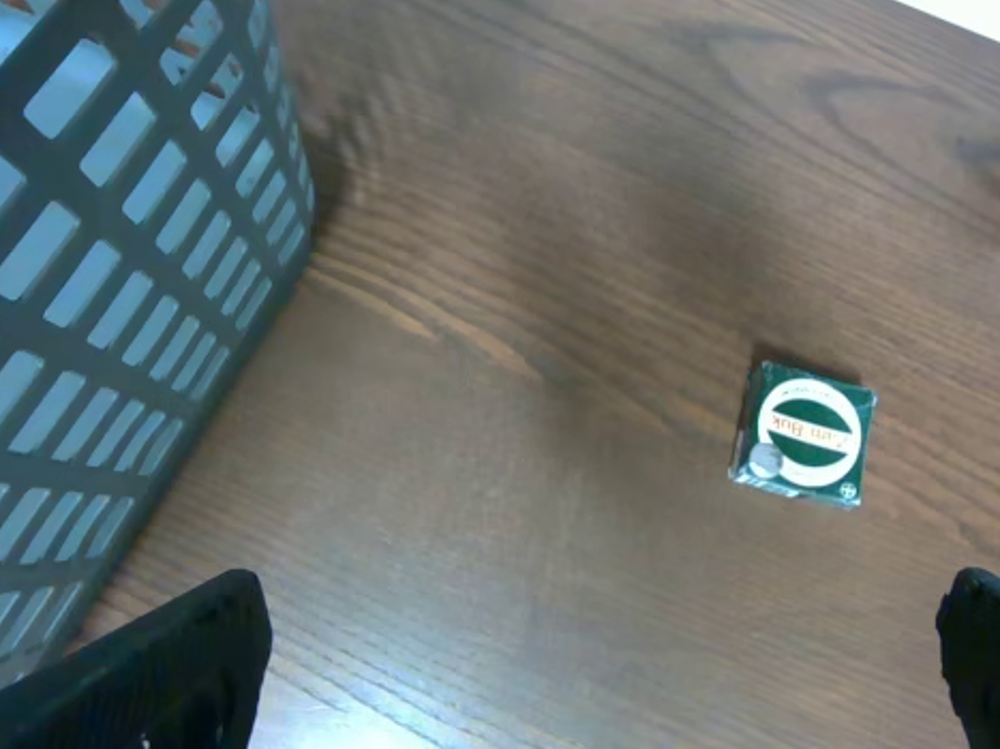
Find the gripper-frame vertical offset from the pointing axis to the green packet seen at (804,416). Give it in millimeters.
The gripper's vertical error to the green packet seen at (804,416), expressed in its own frame, is 109 mm down.

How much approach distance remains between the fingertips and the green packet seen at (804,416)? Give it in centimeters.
Estimated 24.0 cm.

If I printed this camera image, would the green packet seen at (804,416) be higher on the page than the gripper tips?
Yes.

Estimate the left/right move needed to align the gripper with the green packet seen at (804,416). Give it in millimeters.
Roughly 106 mm right for the green packet seen at (804,416).

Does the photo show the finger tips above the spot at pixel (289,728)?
Yes.

